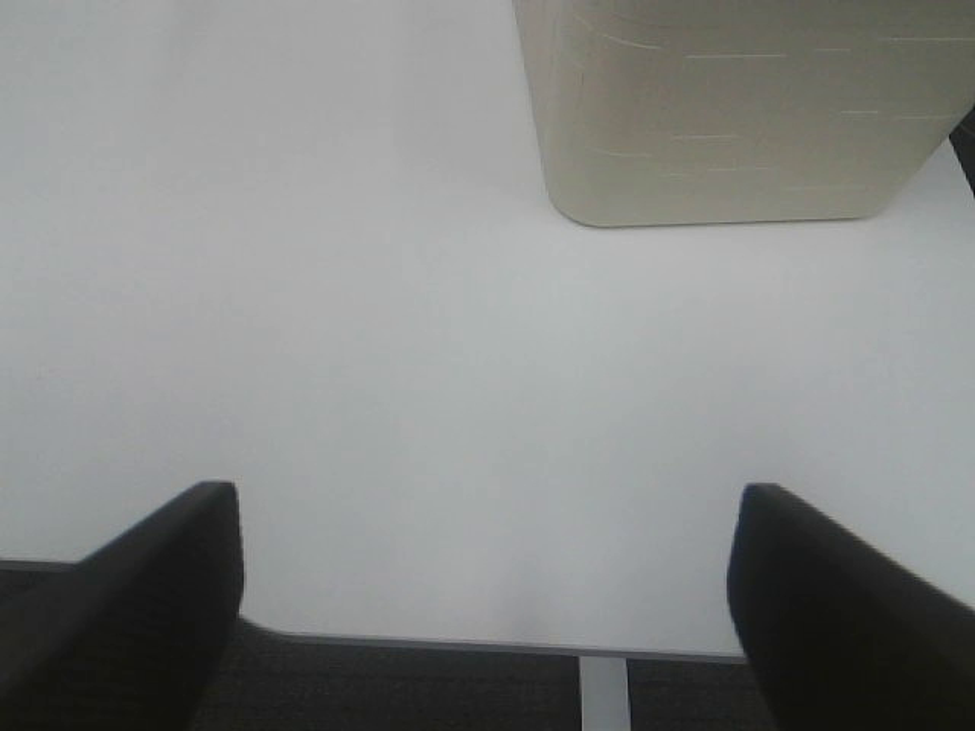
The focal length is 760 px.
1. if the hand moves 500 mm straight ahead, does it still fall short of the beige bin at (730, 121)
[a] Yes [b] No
b
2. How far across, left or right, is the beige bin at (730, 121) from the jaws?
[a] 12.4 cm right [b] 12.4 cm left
a
